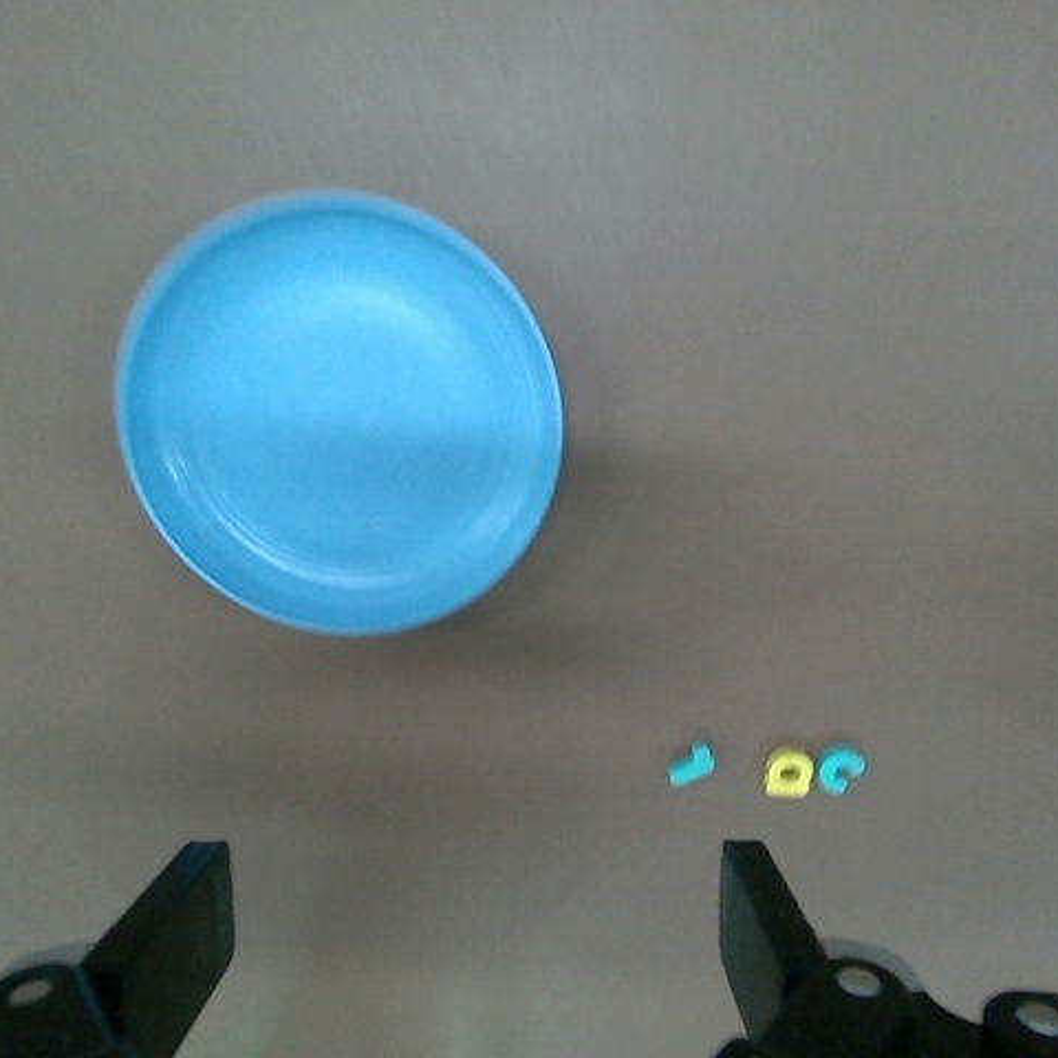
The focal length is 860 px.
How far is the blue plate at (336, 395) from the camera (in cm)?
38.2
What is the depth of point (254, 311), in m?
0.384
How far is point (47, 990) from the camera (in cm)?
10.3
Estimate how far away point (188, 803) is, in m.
0.467
